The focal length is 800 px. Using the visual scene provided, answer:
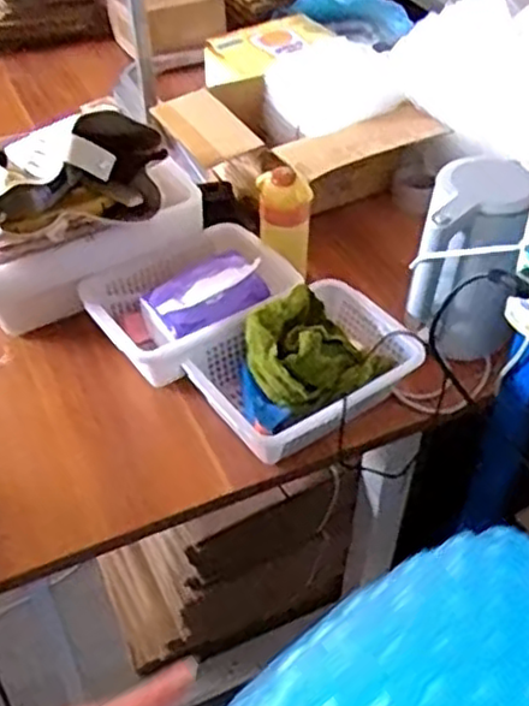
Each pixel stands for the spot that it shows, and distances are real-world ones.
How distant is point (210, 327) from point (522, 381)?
395 millimetres

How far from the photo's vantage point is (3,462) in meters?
1.015

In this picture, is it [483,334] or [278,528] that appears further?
[278,528]

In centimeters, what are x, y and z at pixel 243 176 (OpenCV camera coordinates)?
(-3.4, -28.4, 128.4)

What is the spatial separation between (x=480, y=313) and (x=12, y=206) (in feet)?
2.043

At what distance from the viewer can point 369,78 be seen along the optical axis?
1.339 meters

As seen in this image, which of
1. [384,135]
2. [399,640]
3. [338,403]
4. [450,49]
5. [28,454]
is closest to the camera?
[399,640]

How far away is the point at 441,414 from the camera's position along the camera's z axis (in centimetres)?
106.2

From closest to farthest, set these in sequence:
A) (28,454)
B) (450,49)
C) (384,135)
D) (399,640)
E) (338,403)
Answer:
(399,640) < (338,403) < (28,454) < (384,135) < (450,49)

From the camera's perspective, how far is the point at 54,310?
44.17 inches

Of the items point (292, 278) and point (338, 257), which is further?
point (338, 257)

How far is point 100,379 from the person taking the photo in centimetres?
109.6

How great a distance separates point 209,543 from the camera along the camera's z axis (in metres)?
1.251

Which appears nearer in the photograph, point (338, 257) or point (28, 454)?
point (28, 454)

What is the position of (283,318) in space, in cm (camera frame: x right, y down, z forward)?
(2.3, -4.4, 100.7)

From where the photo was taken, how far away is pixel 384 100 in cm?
133.9

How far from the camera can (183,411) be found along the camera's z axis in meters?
1.072

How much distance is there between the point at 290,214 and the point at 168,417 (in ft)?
1.074

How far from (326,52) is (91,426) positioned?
2.402 ft

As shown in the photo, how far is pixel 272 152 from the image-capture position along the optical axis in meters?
1.228

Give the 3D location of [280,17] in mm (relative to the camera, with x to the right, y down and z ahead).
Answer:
(35, -728, 1728)

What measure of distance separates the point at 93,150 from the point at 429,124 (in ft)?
1.778

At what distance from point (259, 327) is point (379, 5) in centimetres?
107.3
